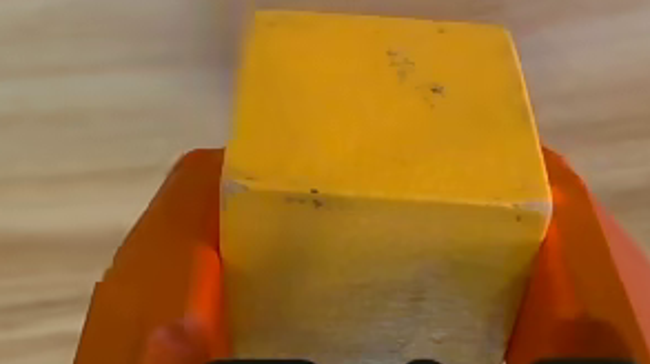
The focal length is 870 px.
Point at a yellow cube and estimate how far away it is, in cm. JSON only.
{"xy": [387, 205], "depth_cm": 11.1}
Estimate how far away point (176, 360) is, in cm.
10.0
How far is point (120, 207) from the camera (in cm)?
18.1
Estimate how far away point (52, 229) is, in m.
0.18
